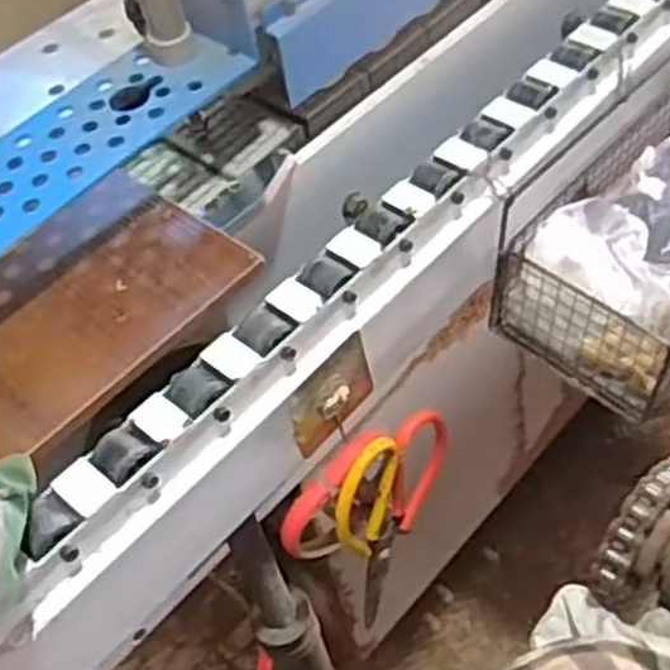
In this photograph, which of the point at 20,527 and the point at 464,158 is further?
the point at 464,158

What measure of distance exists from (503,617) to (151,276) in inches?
40.60

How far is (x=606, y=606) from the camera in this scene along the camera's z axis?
2.289ft

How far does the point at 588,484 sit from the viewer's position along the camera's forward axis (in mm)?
1431

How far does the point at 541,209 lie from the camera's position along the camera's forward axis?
0.629 m

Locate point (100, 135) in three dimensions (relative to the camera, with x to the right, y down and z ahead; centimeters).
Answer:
(-13.3, -11.3, 53.1)

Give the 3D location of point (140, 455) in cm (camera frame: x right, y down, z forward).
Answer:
(-9.7, 6.0, 46.8)

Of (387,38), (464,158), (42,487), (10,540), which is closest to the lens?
(10,540)

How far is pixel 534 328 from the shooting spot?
0.647 m

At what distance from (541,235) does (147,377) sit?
293 mm

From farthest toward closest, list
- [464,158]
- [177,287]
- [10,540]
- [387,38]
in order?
1. [387,38]
2. [464,158]
3. [177,287]
4. [10,540]

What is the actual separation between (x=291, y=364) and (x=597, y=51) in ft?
1.036

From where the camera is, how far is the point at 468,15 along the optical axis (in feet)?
2.264

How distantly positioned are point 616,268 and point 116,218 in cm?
33.4

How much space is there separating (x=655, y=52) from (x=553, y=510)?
2.969 feet

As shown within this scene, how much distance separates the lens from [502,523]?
55.43 inches

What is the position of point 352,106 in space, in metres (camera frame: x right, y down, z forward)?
(0.012, -0.159, 0.641)

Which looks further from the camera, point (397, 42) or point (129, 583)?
point (397, 42)

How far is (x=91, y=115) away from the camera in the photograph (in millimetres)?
543

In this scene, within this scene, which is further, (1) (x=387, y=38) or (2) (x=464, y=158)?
(1) (x=387, y=38)

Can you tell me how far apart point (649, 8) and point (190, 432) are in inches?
17.83

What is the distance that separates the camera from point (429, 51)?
673mm

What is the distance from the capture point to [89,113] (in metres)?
0.545
